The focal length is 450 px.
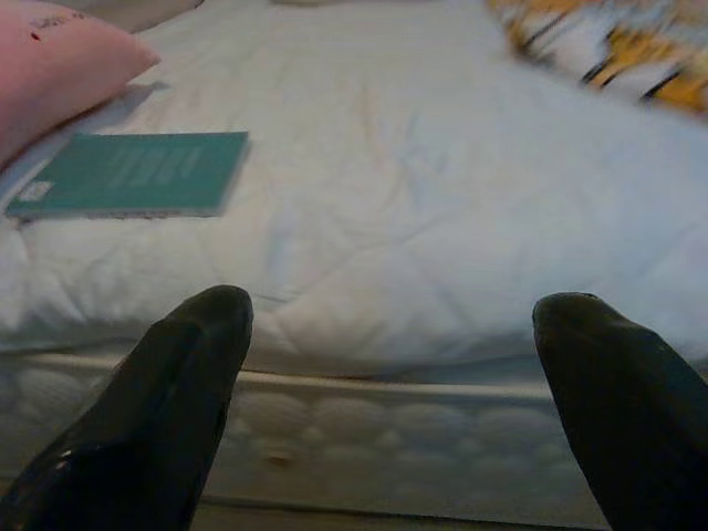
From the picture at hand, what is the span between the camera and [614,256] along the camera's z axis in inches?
14.63

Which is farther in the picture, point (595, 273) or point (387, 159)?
point (387, 159)

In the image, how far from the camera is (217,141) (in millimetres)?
526

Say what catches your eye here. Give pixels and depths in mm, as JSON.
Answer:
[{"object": "teal book", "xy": [132, 175], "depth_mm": 468}]

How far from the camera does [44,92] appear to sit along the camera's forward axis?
19.02 inches

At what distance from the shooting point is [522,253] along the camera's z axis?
1.242 feet

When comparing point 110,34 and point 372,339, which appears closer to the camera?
point 372,339

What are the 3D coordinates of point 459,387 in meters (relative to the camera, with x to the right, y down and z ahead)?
(0.084, 0.101, 0.376)

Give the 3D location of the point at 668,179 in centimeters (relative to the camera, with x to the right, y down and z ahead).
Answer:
(30.0, -8.6, 43.4)

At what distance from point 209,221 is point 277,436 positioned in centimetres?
21.6

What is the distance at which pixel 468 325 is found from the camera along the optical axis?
35.8cm

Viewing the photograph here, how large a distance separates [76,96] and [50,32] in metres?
0.079

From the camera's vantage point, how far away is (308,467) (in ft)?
1.523

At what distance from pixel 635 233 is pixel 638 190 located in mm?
66

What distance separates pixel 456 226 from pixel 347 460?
255mm

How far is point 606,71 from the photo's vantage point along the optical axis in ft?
1.991

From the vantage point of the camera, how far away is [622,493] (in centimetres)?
7.0

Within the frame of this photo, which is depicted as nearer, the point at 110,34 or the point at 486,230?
the point at 486,230
